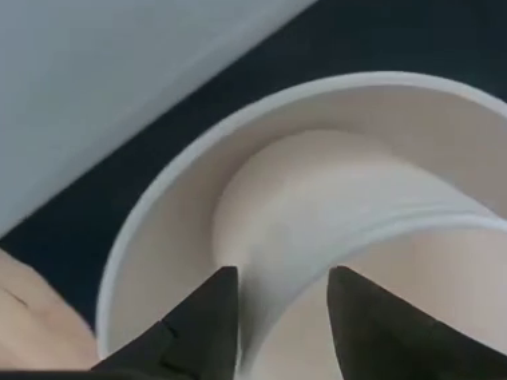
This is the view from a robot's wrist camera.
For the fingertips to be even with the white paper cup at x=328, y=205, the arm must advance 1.1 centimeters.
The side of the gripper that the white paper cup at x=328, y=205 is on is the right.
